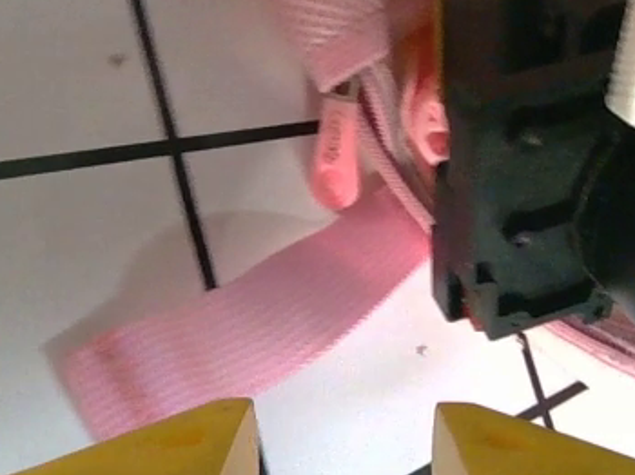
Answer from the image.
Estimate the camera's range to the spot at <374, 122>.
Answer:
~19.1 centimeters.
does the spot at <62, 260> sit further than 9 centimeters away from the lens
Answer:
Yes.
Please tell me whether the spot at <131, 310> or the spot at <561, 356> is farther from the camera.
Answer:
The spot at <561, 356>.
